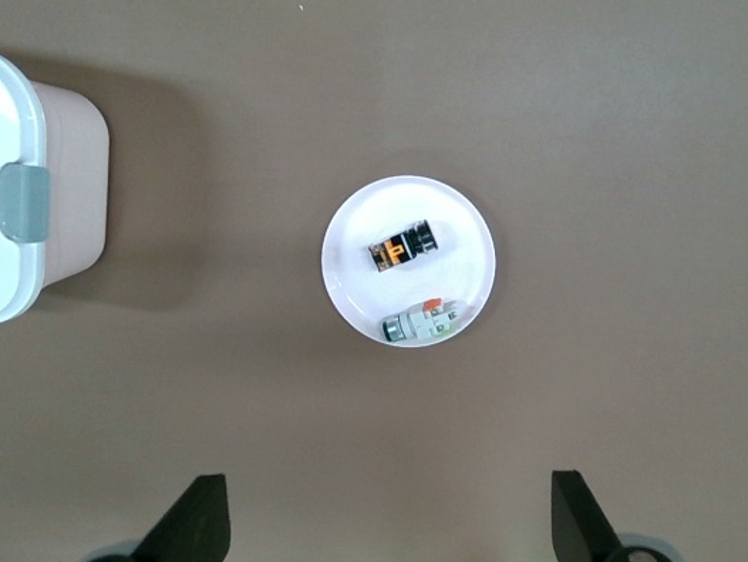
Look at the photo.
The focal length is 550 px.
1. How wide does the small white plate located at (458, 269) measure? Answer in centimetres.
About 18 cm
